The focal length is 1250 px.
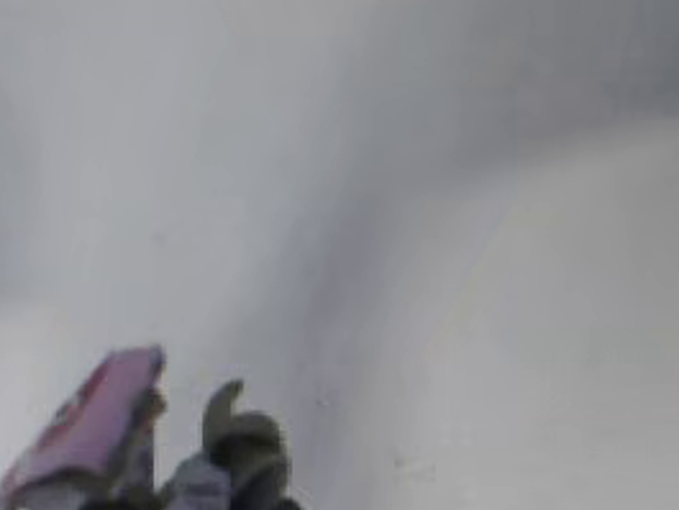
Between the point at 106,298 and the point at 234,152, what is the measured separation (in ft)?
0.079

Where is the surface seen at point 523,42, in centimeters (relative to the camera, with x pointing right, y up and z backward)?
(2.1, 2.4, -14.8)

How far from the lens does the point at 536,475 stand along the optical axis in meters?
0.160

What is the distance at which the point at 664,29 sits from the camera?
0.487 ft

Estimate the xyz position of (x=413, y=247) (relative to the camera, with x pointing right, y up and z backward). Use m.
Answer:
(0.009, 0.001, -0.153)

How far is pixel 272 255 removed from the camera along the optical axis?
5.98 inches

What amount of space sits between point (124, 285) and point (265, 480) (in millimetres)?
46

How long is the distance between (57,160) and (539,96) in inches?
2.24

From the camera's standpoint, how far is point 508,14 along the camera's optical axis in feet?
0.483

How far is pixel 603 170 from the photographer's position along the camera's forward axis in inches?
5.98

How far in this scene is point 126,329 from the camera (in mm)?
153

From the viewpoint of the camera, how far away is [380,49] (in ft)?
0.483

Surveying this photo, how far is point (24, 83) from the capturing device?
0.146m

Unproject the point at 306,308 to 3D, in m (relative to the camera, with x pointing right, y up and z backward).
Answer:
(-0.004, -0.007, -0.154)

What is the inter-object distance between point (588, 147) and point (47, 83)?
64mm

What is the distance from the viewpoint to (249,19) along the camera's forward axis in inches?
5.73

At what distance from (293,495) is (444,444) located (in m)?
0.020
